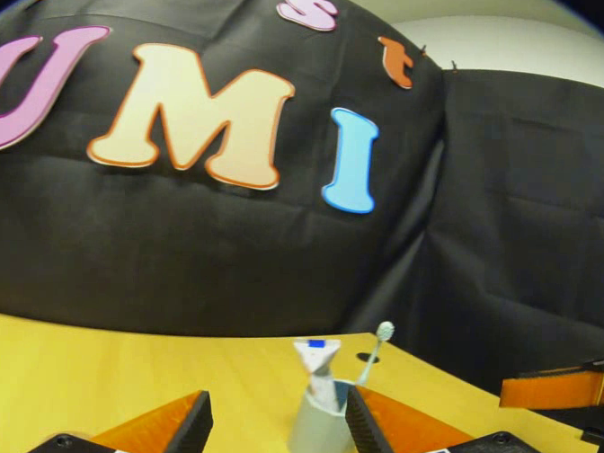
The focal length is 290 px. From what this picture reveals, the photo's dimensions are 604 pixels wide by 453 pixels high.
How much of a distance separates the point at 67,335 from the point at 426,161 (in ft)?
3.391

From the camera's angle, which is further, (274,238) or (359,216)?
(359,216)

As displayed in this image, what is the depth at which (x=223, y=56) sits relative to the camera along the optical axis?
0.467 meters

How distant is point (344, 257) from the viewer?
63.1 centimetres

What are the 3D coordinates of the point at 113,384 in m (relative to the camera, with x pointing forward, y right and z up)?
(0.245, -0.232, -0.211)

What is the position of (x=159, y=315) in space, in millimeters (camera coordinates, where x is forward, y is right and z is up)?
(430, -246, -168)

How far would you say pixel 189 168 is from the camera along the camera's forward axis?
1.470ft

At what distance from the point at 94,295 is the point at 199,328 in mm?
203

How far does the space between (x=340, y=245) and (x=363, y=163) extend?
0.239 metres

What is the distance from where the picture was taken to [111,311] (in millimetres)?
386

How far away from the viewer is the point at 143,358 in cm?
33.3

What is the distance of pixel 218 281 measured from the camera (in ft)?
1.593

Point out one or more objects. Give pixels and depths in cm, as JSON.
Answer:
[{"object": "desktop", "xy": [67, 369], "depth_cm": 23.1}]

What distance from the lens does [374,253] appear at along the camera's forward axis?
0.682 m

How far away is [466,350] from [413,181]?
59.3cm

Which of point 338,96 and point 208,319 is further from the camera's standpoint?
point 338,96

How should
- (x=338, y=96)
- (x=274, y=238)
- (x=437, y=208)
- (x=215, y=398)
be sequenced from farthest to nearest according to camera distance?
(x=437, y=208), (x=338, y=96), (x=274, y=238), (x=215, y=398)

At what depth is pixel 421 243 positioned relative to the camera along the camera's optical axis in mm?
849
